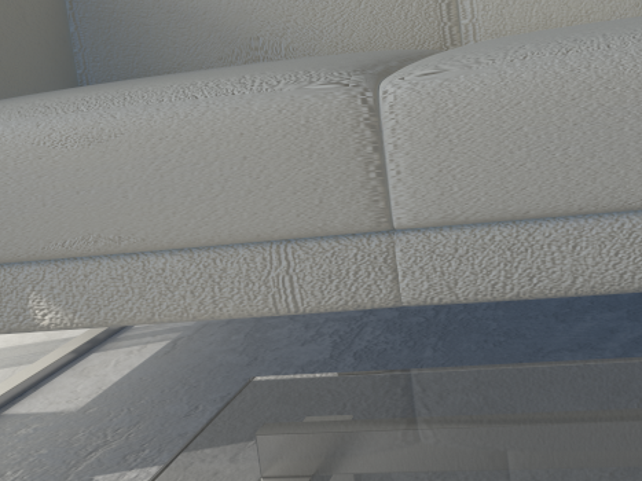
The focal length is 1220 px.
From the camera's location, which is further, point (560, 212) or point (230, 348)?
point (230, 348)

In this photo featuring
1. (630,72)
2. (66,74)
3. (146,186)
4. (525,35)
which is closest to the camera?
(630,72)

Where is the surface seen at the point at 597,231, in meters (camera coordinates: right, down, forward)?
(0.24, -0.01, 1.04)

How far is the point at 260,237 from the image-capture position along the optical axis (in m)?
1.10

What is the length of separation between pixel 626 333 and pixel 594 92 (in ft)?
1.86

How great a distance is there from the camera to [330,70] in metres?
1.10

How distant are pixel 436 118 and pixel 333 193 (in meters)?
0.11

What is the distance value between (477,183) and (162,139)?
29 centimetres

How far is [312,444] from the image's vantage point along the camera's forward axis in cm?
64

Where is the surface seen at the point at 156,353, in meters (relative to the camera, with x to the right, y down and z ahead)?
(-0.23, 0.16, 1.70)

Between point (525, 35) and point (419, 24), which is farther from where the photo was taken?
point (419, 24)

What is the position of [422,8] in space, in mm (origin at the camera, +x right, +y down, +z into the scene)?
(136, -311, 1633)

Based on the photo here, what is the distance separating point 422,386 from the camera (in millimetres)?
721

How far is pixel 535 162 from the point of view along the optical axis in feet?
3.38

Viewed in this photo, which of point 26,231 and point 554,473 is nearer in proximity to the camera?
point 554,473

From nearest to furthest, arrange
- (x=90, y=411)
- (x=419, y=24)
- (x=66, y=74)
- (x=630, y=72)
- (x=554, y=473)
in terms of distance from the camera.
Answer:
(x=554, y=473) < (x=630, y=72) < (x=90, y=411) < (x=419, y=24) < (x=66, y=74)

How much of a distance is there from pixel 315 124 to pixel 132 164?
0.18 m

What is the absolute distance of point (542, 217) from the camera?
3.43 feet

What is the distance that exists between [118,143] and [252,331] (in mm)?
683

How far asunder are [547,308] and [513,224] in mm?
638

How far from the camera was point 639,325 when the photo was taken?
1534mm

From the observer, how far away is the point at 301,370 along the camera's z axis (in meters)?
1.52

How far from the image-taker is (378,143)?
1.07 meters
